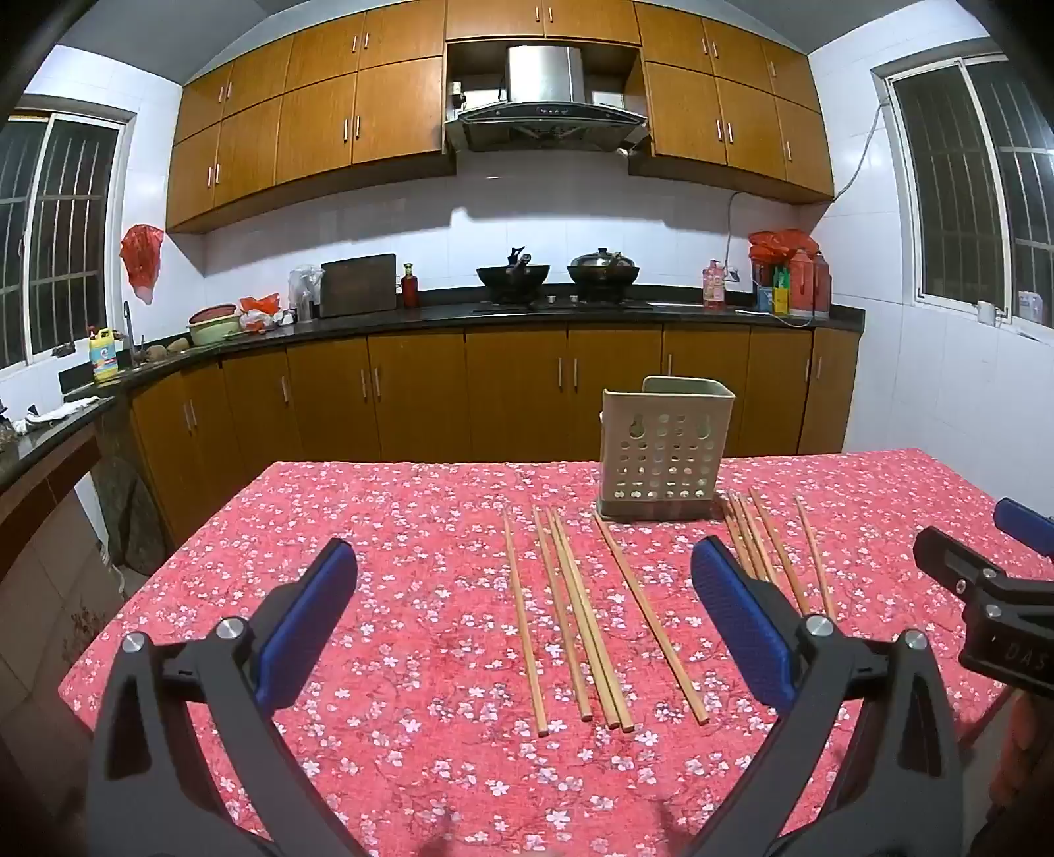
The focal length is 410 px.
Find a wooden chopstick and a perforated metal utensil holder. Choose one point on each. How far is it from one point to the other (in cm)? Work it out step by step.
Wooden chopstick: pixel (543, 540), depth ≈ 37.9 cm
Perforated metal utensil holder: pixel (664, 436), depth ≈ 37.3 cm
Gap across the image ≈ 15.3 cm
Depth gap = 37.9 - 37.3 = 0.6 cm
Total distance = sqrt(gap across the image^2 + depth gap^2) = sqrt(15.3^2 + 0.6^2) = 15.3 cm
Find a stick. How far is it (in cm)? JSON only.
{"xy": [510, 552], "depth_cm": 36.3}
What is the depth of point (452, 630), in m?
0.273
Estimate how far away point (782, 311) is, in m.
1.718
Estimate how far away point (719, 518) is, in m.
0.403
